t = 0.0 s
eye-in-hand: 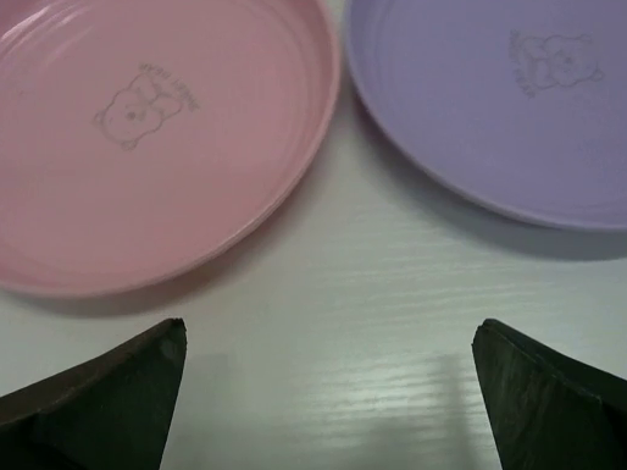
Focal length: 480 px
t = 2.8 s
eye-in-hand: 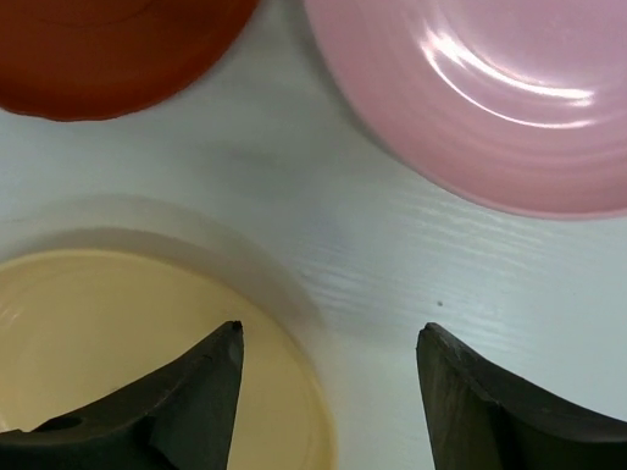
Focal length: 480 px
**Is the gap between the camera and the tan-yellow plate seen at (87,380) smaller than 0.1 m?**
No.

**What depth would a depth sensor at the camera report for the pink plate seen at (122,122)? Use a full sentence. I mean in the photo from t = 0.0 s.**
The distance from the camera to the pink plate seen at (122,122) is 0.237 m.

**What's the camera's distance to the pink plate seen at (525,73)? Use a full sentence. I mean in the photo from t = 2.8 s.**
The distance between the lens and the pink plate seen at (525,73) is 0.180 m.

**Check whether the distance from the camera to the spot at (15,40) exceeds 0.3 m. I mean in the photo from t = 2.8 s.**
No.

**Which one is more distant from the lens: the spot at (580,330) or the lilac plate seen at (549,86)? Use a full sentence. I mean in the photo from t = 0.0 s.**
Comparing the spot at (580,330) with the lilac plate seen at (549,86), the object at greater depth is the lilac plate seen at (549,86).

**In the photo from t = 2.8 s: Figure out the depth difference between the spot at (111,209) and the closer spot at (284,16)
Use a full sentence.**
The difference in camera distance, the spot at (111,209) minus the spot at (284,16), is 0.030 m.

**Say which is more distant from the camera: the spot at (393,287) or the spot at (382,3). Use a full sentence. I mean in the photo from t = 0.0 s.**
From the camera's viewpoint, the farther of the spot at (393,287) and the spot at (382,3) is the spot at (382,3).

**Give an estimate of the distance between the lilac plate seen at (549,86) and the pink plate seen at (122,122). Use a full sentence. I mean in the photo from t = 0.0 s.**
Going straight from the lilac plate seen at (549,86) to the pink plate seen at (122,122) covers 0.201 m.

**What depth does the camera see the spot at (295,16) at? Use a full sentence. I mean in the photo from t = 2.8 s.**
From the lens, the spot at (295,16) is about 0.183 m away.

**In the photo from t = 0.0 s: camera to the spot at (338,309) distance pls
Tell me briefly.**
The camera depth at the spot at (338,309) is 0.187 m.

